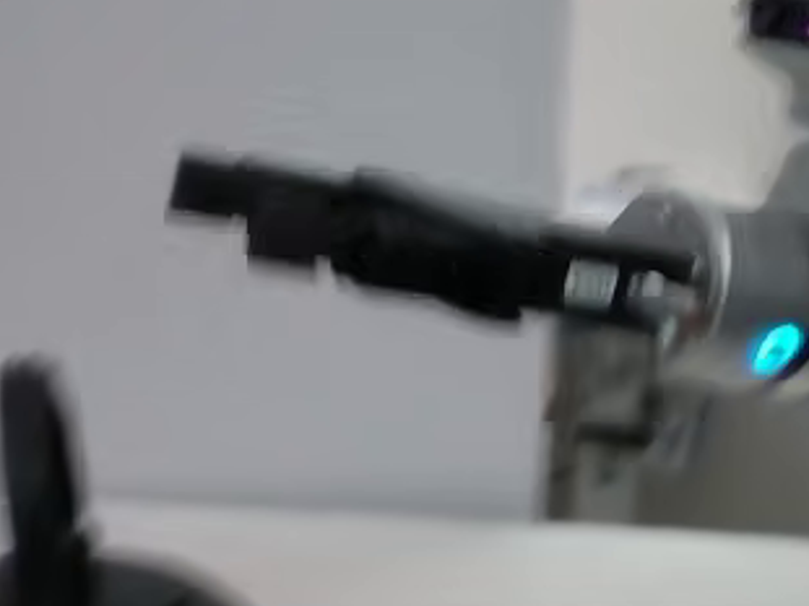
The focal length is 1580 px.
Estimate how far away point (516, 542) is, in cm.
78.4
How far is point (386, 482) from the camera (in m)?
0.84
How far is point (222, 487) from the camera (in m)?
0.85
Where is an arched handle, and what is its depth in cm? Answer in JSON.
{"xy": [50, 560], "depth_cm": 42.8}
